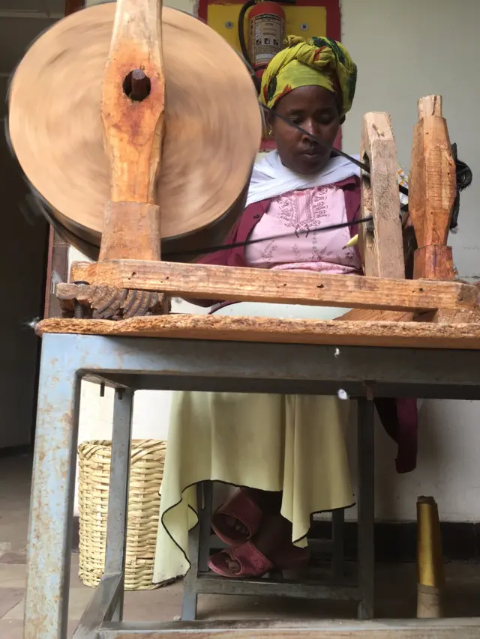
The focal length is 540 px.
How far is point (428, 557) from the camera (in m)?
1.034
